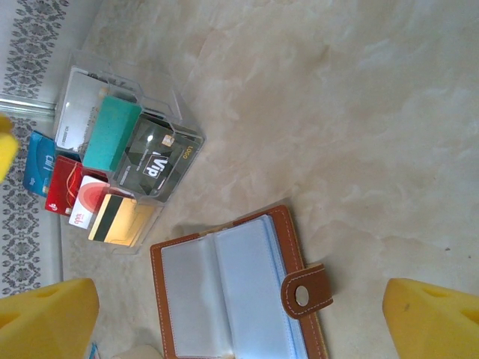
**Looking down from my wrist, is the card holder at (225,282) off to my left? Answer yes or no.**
yes

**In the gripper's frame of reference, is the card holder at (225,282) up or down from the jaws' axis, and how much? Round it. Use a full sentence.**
The gripper's vertical error to the card holder at (225,282), expressed in its own frame, is 4 in down.

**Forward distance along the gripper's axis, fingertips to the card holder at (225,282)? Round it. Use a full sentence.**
In the pointing direction, the distance still to close between the jaws and the card holder at (225,282) is 4 in.

